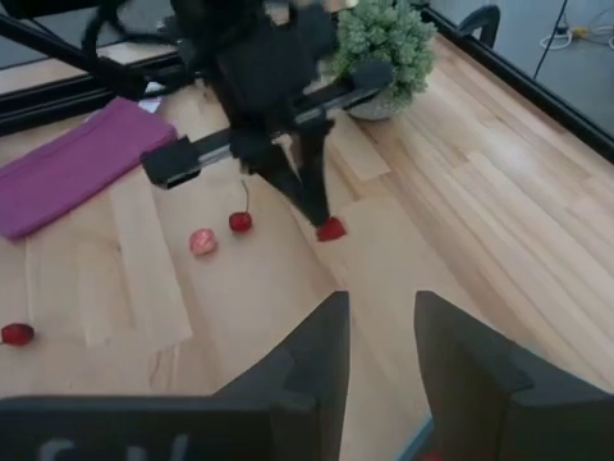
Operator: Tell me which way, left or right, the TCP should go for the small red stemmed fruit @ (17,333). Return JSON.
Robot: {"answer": "left"}
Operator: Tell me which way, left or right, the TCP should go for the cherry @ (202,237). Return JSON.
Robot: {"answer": "left"}
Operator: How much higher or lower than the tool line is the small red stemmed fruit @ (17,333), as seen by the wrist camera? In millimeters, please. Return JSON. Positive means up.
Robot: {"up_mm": -158}
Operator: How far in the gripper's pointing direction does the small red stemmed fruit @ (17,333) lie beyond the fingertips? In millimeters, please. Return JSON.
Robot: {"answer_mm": 218}
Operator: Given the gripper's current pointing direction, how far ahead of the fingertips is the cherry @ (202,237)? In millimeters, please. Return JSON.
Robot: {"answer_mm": 307}
